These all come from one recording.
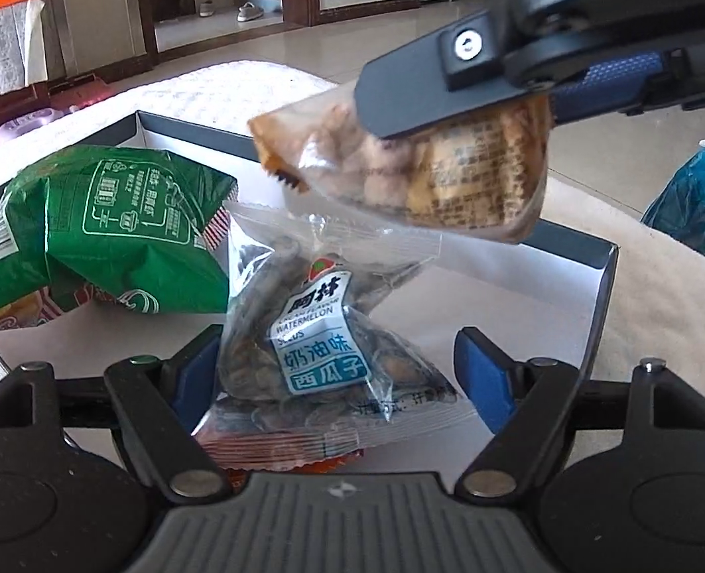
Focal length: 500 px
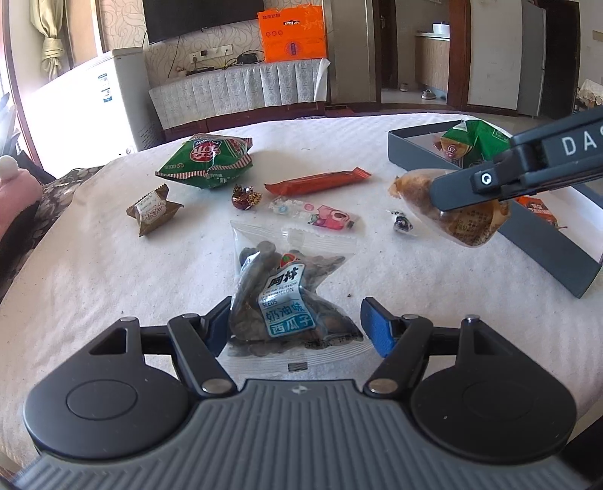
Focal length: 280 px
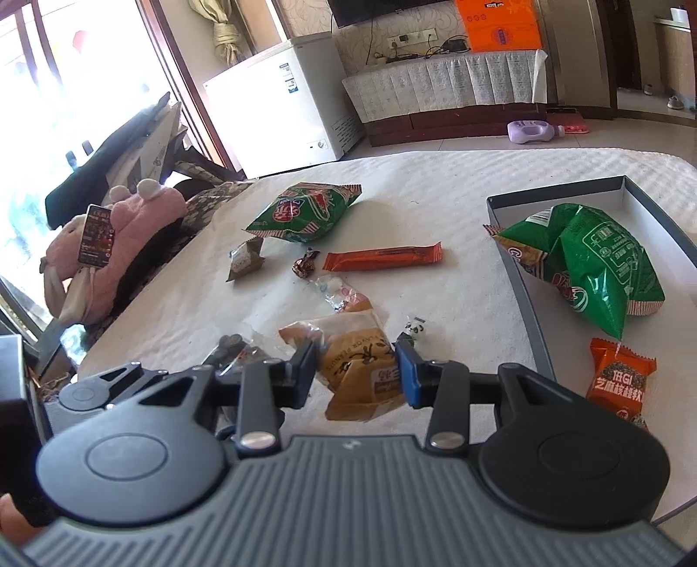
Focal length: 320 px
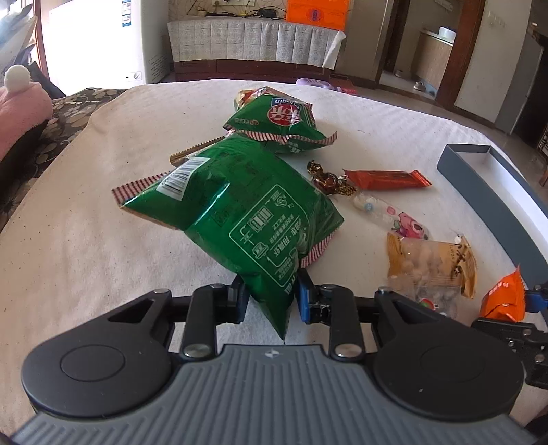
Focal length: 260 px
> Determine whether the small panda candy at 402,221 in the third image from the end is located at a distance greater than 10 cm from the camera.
yes
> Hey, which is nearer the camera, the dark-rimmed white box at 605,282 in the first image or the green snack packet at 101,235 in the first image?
I'd say the green snack packet.
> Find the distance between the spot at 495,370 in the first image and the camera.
Roughly 10.6 cm from the viewpoint.
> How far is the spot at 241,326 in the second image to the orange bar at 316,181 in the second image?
Around 21.2 cm, point to point.
